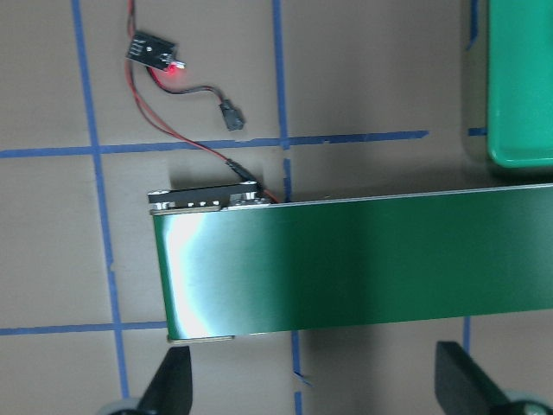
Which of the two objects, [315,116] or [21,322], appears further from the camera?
[21,322]

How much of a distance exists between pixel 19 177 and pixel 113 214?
12.5 centimetres

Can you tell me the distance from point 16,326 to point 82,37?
1.275 ft

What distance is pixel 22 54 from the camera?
0.484 m

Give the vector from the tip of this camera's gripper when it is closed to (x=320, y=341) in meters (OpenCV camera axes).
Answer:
(0.046, 0.127, 0.395)

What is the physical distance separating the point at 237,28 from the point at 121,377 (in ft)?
1.601

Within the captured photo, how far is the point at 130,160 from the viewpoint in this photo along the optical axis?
50.9 centimetres

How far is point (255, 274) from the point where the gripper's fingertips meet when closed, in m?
0.303

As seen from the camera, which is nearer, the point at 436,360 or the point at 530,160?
the point at 436,360

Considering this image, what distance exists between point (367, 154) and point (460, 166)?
0.123 meters

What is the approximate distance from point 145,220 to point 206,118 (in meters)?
0.153

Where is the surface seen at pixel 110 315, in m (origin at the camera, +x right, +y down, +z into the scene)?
(-0.228, 0.143, 0.541)

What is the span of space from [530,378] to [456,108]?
1.309 ft

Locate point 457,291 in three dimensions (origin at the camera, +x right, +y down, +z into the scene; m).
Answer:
(0.210, 0.097, 0.471)

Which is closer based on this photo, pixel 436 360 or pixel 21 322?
pixel 436 360

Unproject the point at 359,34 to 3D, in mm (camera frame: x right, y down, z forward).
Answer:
(100, -215, 493)

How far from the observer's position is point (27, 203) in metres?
0.513

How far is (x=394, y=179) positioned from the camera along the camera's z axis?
20.59 inches

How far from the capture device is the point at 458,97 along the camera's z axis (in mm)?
509

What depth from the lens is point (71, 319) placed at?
54.1 cm

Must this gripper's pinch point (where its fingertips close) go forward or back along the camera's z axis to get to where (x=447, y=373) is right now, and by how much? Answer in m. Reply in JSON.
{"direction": "back", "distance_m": 0.026}

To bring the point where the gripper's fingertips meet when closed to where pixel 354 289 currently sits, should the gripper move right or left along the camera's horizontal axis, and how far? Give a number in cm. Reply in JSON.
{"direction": "right", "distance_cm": 7.6}

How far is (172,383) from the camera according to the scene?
122 mm

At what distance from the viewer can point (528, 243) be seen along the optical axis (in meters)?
0.466

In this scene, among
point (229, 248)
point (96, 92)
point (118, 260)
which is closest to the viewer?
point (229, 248)

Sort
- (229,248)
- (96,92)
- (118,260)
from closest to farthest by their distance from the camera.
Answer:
(229,248), (96,92), (118,260)

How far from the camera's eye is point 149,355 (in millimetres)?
552
